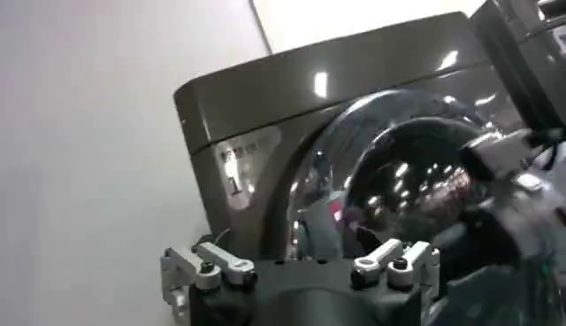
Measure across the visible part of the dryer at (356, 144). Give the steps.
Actual span ~ 62.4 cm
Endpoints: (198, 184), (514, 105)
Span in the image = sqrt((514 - 198)**2 + (184 - 105)**2) = 326 px
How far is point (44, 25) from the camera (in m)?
1.251
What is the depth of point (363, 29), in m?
1.459
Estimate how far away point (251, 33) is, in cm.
137.4
